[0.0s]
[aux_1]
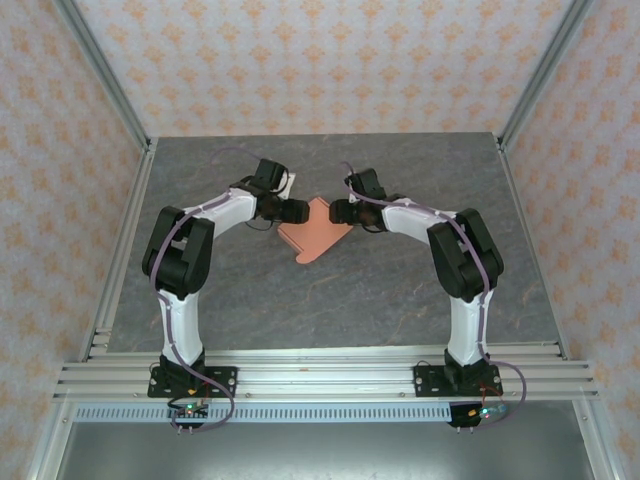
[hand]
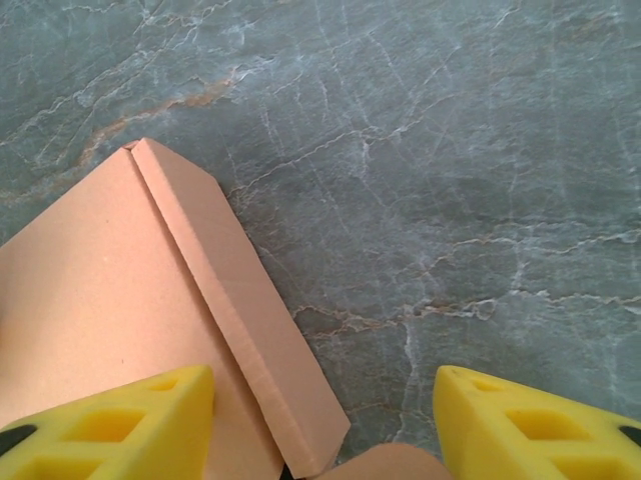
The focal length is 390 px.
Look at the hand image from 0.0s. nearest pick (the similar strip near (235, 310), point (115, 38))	similar strip near (235, 310)
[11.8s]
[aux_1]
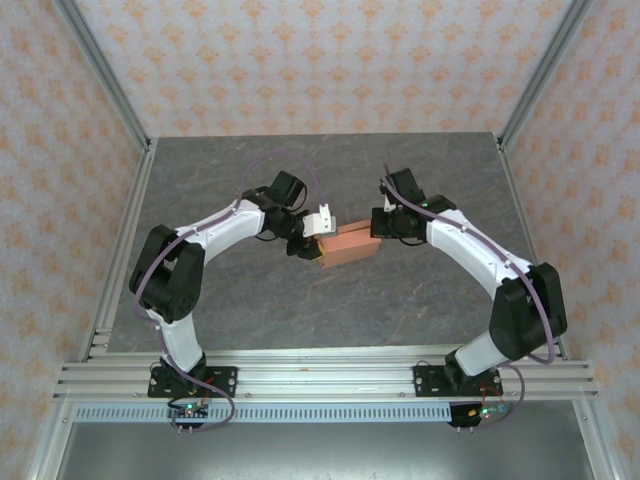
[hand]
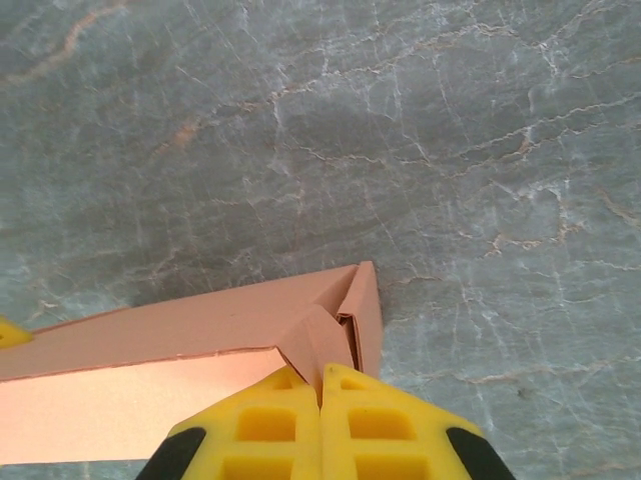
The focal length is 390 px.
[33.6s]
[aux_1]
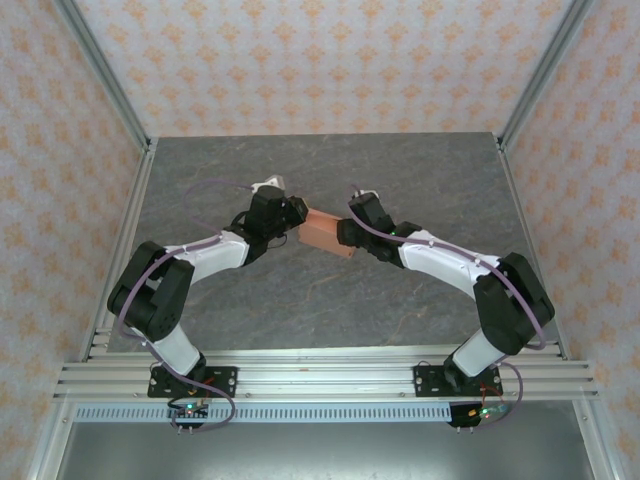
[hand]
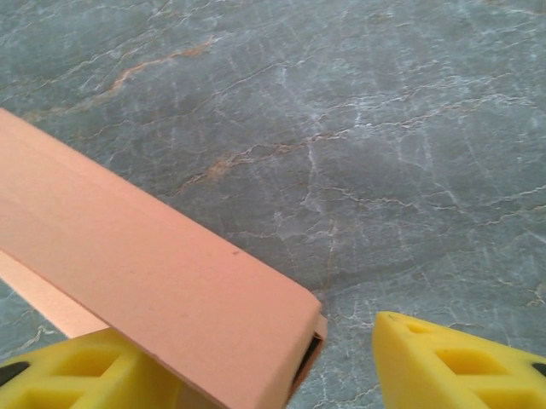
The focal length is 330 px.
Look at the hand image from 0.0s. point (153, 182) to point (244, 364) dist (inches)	2.2
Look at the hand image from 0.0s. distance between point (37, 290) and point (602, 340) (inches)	6.4
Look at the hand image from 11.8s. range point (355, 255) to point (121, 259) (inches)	6.0
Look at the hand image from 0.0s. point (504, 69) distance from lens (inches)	4.9
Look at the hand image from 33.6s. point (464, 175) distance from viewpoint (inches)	7.6
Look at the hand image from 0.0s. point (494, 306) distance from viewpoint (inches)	4.6
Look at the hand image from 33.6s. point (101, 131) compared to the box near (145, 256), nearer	box near (145, 256)
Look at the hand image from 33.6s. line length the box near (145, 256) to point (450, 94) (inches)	8.2
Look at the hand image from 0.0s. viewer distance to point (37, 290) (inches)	4.6
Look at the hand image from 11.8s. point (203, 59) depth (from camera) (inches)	9.5
